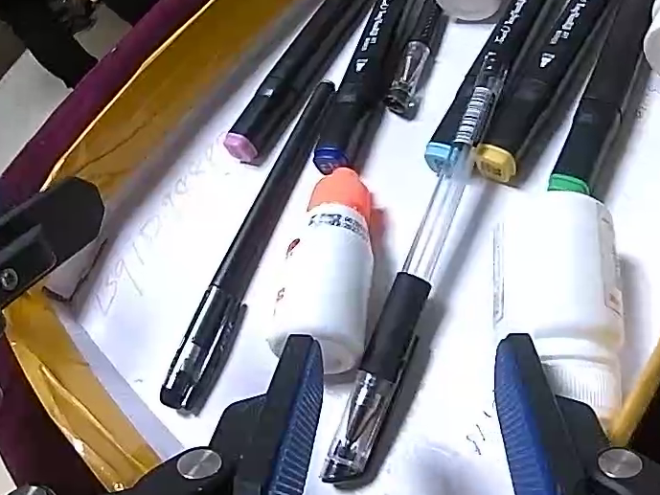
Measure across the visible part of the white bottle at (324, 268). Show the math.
True size ≈ 2.5 cm
Edge pixels: (285, 260), (371, 278)
Size in the image = √((371 - 285)² + (278 - 260)²) = 88 px
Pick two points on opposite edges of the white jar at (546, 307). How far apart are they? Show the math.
True size ≈ 3.2 cm
Edge pixels: (493, 307), (622, 307)
Size in the image = 622 - 493 = 129 px
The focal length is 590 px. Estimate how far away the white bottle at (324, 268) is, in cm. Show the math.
Distance = focal length × true size / size in the image = 590 × 2.5 / 88 = 16.8 cm
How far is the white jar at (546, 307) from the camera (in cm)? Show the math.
Distance = focal length × true size / size in the image = 590 × 3.2 / 129 = 14.6 cm
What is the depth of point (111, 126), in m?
0.233
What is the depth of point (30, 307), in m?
0.200
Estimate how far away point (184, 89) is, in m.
0.256
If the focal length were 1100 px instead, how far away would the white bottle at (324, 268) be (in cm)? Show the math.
Distance = focal length × true size / size in the image = 1100 × 2.5 / 88 = 31.2 cm
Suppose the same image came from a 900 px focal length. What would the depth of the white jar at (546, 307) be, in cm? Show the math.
Distance = focal length × true size / size in the image = 900 × 3.2 / 129 = 22.3 cm
